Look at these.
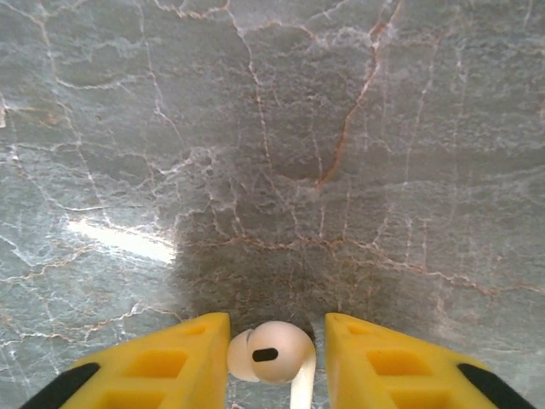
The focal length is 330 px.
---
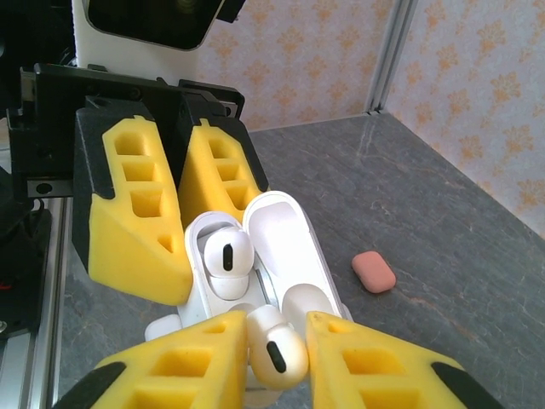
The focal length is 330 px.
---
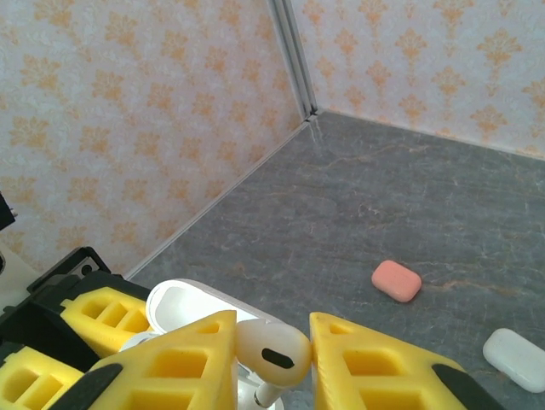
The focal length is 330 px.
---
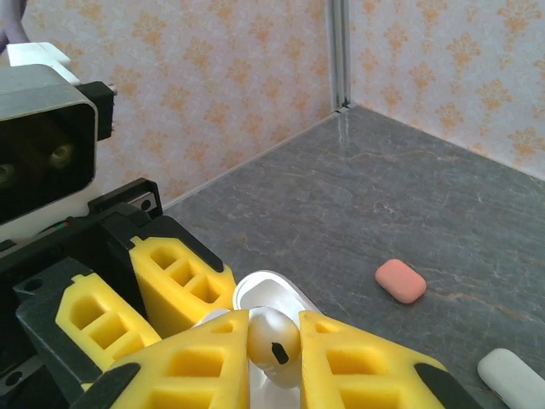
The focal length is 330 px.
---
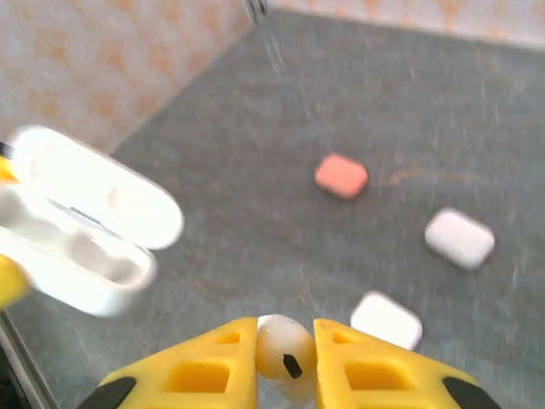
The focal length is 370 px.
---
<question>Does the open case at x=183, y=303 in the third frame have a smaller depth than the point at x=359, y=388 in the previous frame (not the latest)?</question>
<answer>No</answer>
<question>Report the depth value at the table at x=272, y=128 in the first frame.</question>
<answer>7.6 cm</answer>
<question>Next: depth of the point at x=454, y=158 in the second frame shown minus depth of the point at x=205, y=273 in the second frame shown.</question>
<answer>59.1 cm</answer>
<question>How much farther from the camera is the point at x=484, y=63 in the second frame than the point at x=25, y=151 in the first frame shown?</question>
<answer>52.2 cm</answer>
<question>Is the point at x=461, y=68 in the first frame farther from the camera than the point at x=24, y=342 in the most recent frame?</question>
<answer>No</answer>
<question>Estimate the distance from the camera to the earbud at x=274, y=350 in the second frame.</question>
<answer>8.4 cm</answer>
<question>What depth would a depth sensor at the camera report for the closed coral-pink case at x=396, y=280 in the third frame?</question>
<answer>43.8 cm</answer>
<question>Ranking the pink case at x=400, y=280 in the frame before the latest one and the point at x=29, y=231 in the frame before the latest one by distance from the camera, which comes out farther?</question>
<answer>The pink case at x=400, y=280 in the frame before the latest one</answer>
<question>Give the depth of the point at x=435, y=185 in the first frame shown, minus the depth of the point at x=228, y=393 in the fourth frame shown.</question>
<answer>2.3 cm</answer>
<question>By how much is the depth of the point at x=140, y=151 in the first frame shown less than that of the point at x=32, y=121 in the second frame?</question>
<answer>5.0 cm</answer>
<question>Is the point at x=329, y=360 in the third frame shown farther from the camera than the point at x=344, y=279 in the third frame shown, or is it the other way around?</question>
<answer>The point at x=344, y=279 in the third frame shown</answer>
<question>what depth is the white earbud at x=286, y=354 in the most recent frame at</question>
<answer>8.5 cm</answer>
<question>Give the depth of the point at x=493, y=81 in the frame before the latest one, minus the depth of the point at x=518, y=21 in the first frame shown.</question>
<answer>47.8 cm</answer>
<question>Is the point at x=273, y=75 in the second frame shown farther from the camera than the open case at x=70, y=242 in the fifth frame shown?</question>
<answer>Yes</answer>
